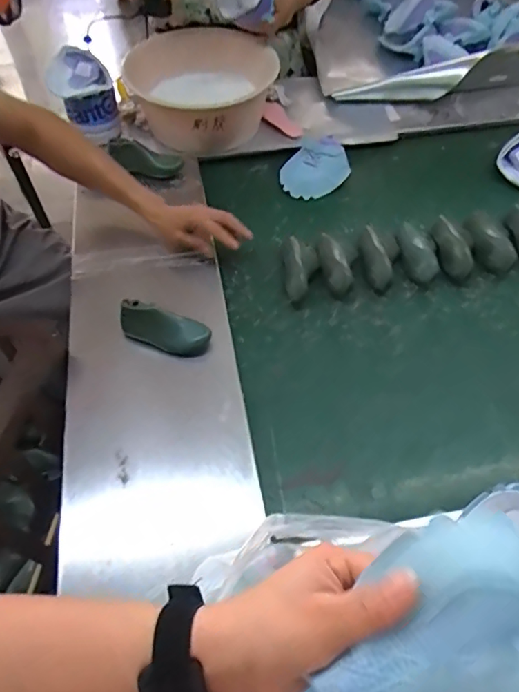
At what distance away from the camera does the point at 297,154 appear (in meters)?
0.999

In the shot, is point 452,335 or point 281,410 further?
point 452,335

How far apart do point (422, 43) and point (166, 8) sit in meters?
0.566

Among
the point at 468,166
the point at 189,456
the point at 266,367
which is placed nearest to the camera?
the point at 189,456

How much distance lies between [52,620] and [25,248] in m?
0.799

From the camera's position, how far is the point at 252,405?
2.379 ft

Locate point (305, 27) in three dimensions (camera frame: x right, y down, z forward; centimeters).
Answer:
(11.1, -76.7, 121.7)

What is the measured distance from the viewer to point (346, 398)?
727 millimetres

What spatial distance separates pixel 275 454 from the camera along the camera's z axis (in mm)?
688

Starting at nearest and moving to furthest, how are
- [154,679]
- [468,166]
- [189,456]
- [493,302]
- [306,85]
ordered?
[154,679], [189,456], [493,302], [468,166], [306,85]

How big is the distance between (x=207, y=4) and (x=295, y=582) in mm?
1140

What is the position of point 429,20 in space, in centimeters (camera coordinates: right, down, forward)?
(38.3, -73.2, 113.5)

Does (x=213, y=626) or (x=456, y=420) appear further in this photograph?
(x=456, y=420)

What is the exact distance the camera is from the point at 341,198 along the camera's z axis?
0.988 metres

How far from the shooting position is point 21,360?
71.5cm

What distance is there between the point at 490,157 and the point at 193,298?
0.692 metres

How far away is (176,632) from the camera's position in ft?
0.917

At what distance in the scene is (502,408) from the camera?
73.6 cm

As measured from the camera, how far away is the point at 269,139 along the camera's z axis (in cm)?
108.9

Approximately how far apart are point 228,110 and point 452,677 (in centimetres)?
94.4

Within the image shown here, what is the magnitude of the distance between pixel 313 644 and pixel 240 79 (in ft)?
3.243

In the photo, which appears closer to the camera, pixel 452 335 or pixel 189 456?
pixel 189 456

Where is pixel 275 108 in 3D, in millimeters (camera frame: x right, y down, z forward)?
(33, -503, 1071)
